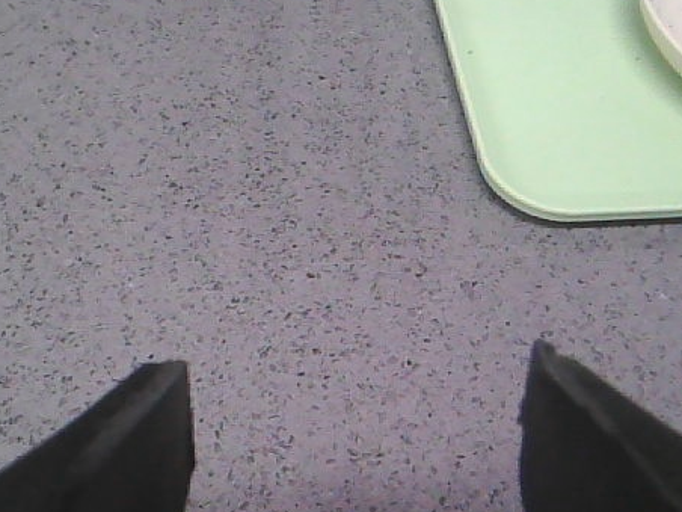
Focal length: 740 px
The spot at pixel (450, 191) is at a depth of 330 mm.
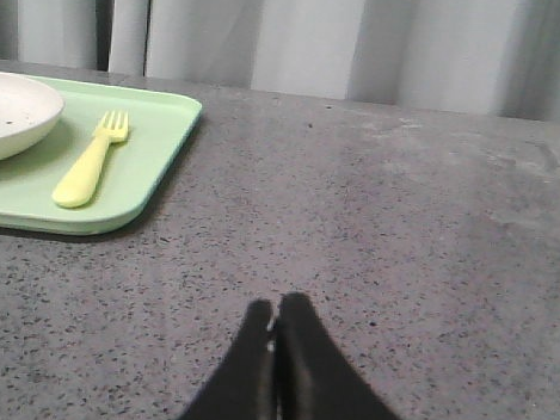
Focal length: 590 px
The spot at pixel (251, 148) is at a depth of 476 mm.
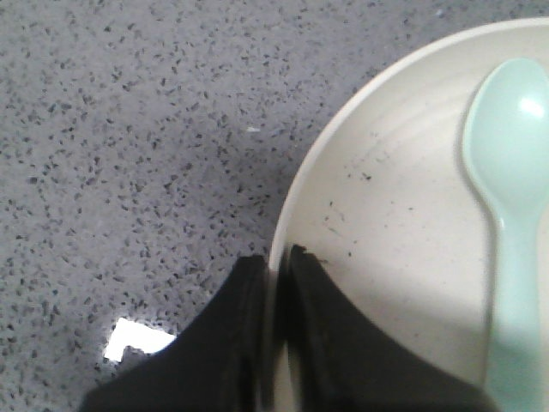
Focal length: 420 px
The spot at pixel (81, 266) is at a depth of 146 mm.
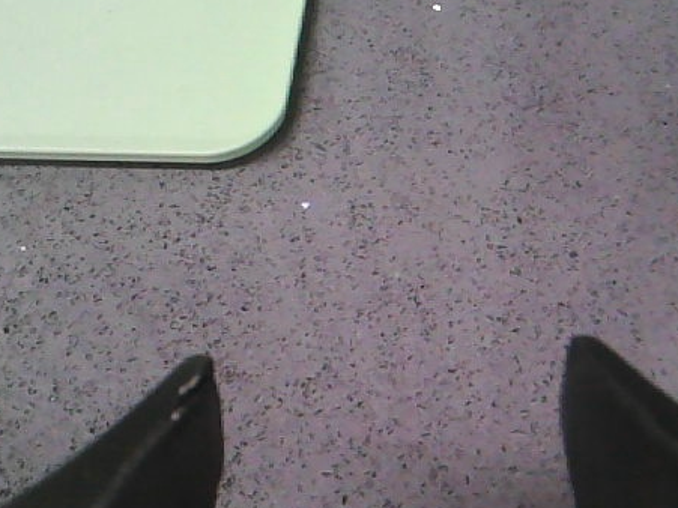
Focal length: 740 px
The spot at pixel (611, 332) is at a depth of 282 mm.
